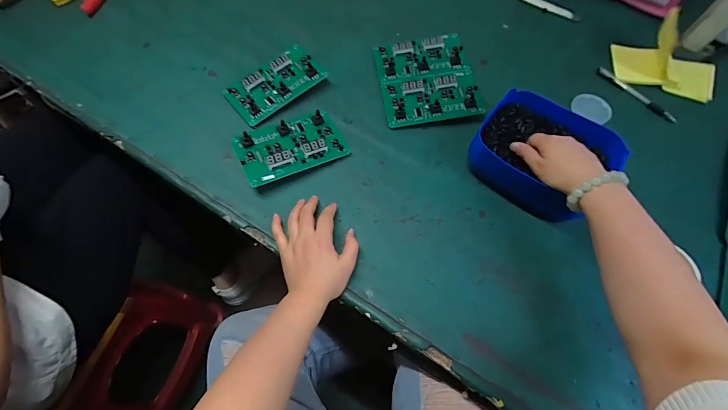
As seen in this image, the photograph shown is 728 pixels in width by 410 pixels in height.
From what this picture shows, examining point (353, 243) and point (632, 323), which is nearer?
point (632, 323)

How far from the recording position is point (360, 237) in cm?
50.3

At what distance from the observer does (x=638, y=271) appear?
1.161ft

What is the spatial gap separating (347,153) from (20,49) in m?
0.67

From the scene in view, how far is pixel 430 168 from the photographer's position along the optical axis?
0.56 m

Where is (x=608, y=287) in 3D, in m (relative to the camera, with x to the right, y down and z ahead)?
(0.273, 0.092, 0.383)

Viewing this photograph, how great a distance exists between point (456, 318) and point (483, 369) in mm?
66

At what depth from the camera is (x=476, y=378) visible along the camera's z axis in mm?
424

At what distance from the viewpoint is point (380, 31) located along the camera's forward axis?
70.4cm

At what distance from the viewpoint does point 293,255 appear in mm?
458

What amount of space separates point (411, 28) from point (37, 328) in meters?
0.83

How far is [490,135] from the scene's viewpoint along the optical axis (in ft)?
1.75

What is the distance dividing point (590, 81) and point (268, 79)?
608mm

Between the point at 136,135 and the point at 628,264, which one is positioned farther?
the point at 136,135

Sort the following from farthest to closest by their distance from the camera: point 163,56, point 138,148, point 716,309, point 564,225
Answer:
point 163,56, point 138,148, point 564,225, point 716,309

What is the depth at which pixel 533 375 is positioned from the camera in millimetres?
427

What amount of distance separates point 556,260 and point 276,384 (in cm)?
39.8

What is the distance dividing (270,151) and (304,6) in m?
0.39

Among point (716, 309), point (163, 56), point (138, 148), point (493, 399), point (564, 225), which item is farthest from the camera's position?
point (163, 56)

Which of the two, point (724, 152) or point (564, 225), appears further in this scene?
point (724, 152)

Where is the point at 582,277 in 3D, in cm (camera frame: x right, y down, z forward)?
(29.7, 9.8, 46.7)

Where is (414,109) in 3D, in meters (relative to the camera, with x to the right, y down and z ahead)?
(0.088, -0.165, 0.596)

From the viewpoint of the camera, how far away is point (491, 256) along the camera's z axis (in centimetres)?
49.4
